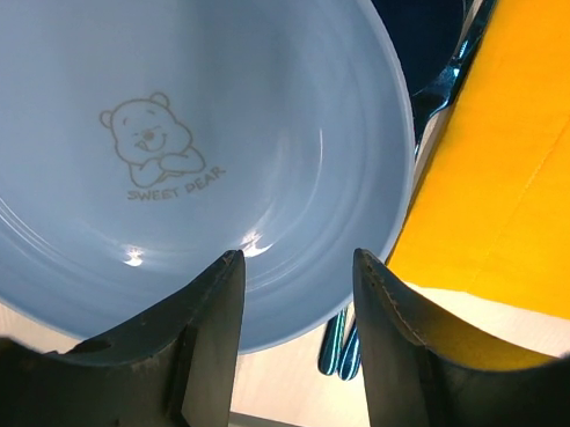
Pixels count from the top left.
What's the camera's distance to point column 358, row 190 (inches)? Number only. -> 7.0
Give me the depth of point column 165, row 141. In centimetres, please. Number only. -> 18.3
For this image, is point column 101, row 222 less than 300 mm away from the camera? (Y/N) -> Y
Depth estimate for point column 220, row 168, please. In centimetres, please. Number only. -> 18.8
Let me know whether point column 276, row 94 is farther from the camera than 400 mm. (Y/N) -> N
